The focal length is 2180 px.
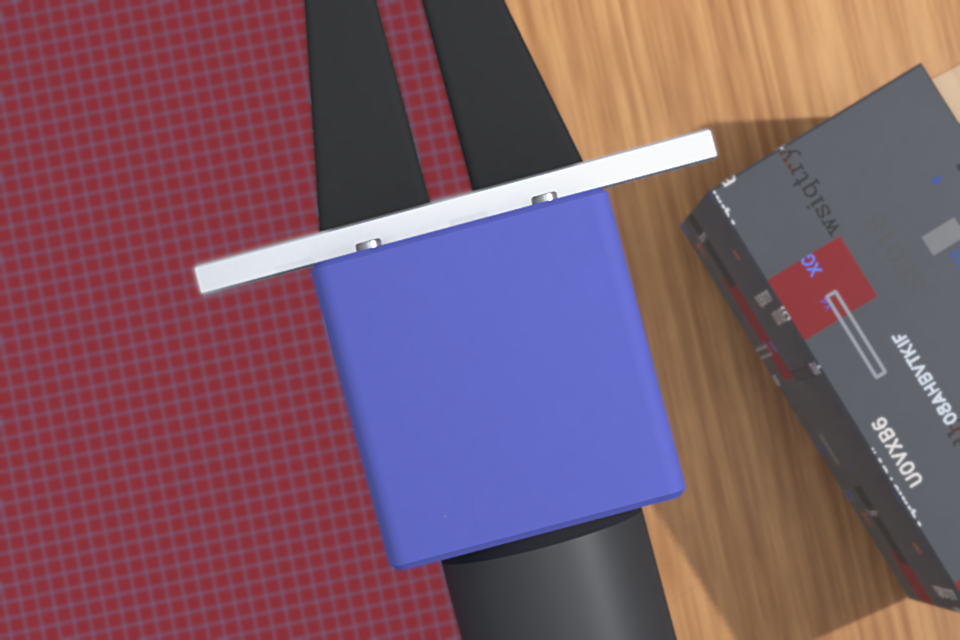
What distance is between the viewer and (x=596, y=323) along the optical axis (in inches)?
15.80

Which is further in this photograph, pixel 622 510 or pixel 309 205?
pixel 309 205

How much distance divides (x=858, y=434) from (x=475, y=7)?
7.68 inches

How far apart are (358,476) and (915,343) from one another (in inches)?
40.30

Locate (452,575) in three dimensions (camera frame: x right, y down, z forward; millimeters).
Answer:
(-5, 49, 418)

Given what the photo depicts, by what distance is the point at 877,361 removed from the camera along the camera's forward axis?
56.4cm

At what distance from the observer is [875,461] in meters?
0.56

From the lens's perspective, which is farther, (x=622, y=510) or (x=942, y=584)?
(x=942, y=584)

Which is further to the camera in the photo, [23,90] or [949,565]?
[23,90]

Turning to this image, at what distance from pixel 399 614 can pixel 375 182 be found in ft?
3.80

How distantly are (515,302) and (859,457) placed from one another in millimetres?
208

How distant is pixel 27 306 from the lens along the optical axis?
1.57 meters

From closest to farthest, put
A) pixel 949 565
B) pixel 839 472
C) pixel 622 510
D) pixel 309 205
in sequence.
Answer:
1. pixel 622 510
2. pixel 949 565
3. pixel 839 472
4. pixel 309 205

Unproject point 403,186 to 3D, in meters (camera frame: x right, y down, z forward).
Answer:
(-0.015, -0.026, 0.422)

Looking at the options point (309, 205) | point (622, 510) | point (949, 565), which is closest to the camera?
point (622, 510)

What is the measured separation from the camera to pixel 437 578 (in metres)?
1.56

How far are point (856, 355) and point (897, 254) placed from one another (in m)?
0.03

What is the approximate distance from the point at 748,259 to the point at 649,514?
0.11 m

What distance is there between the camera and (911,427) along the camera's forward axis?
22.16 inches

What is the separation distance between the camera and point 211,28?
1.59 meters

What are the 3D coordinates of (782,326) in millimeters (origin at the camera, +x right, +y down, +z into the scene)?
(80, 2, 579)

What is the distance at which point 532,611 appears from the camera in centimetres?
40.7

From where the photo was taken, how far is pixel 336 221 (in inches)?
16.62
